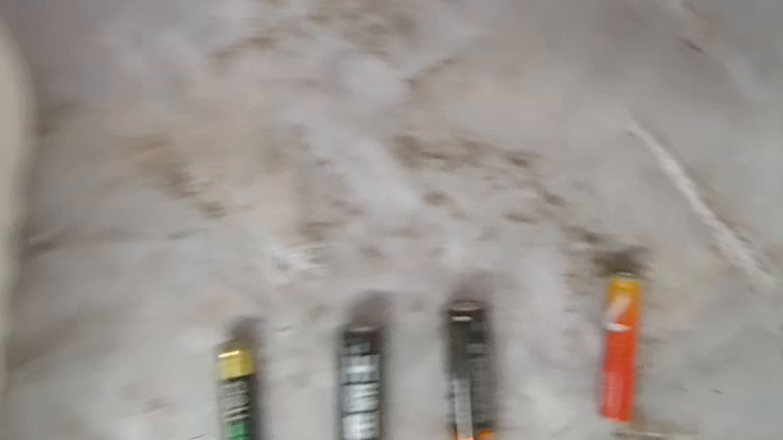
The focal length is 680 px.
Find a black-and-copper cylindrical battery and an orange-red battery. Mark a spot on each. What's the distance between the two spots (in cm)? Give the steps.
Black-and-copper cylindrical battery: at (362, 351), depth ~ 20.0 cm
Orange-red battery: at (625, 289), depth ~ 20.7 cm
Gap across the image ~ 8.1 cm
Depth gap = 20.7 - 20.0 = 0.7 cm
Total distance = sqrt(gap across the image**2 + depth gap**2) = sqrt(8.1**2 + 0.7**2) = 8.1 cm
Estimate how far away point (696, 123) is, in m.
0.215
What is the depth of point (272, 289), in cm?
21.0
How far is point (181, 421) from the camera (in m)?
0.211
